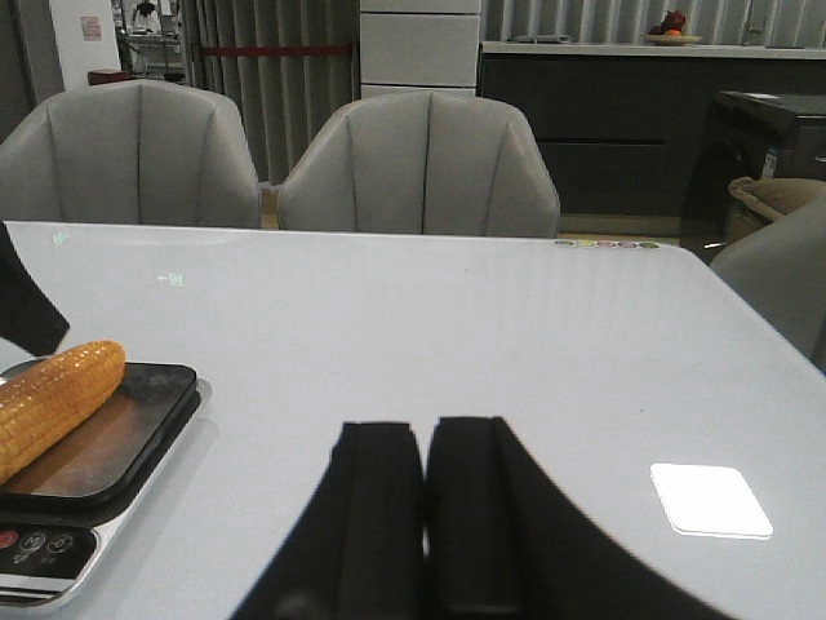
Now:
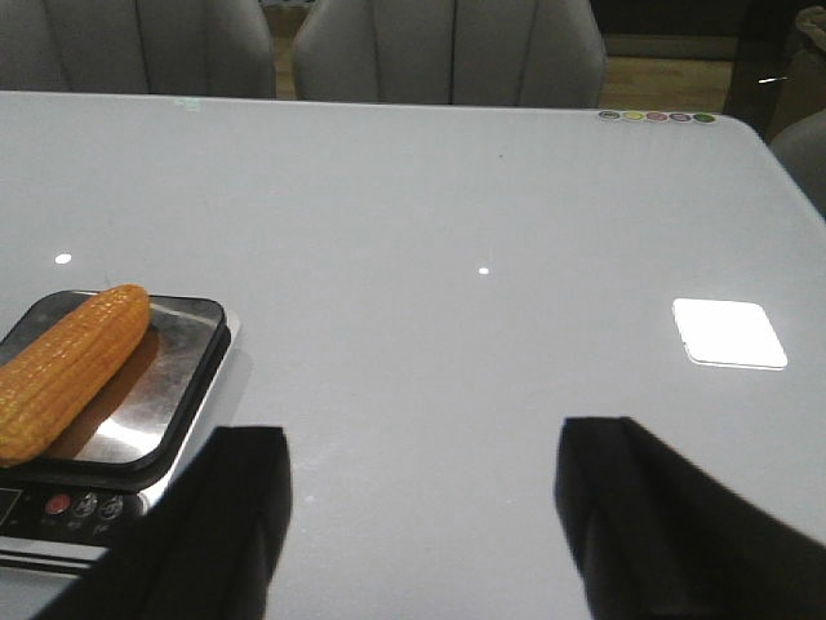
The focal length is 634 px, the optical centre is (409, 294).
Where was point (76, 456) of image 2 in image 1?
[33, 491]
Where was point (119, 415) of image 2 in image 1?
[80, 459]
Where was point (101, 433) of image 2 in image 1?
[60, 474]
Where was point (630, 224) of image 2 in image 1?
[586, 323]
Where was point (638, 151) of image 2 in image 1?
[591, 270]
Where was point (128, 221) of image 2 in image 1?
[109, 317]
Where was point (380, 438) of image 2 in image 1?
hidden
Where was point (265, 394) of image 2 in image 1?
[230, 456]
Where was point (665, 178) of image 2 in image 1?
[616, 290]
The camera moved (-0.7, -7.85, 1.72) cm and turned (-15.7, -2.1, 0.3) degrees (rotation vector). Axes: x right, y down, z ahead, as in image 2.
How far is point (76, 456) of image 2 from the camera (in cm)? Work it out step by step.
Same point in image 1: (33, 491)
Lens distortion: small
With the camera's turn undone = (33, 491) rotated by (15.7, 2.1, -0.3) degrees = (80, 311)
Shift in y = 311 - 456 = -145 px
Pixels from centre = 311 - 294 = 17 px
Depth = (focal length * move down - pixels from centre * move ahead) / shift = (634 * (-7.85) - 17 * 1.72) / (-145) = (-4976.9 - 29.24) / (-145) = -5006.14 / (-145) = 34.5 cm
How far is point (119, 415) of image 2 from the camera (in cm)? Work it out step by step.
Same point in image 1: (80, 459)
Lens distortion: small
With the camera's turn undone = (80, 459) rotated by (15.7, 2.1, -0.3) degrees = (119, 282)
Shift in y = 282 - 415 = -133 px
Pixels from centre = 282 - 294 = -12 px
Depth = (focal length * move down - pixels from centre * move ahead) / shift = (634 * (-7.85) - (-12) * 1.72) / (-133) = (-4976.9 - (-20.64)) / (-133) = -4956.26 / (-133) = 37.3 cm
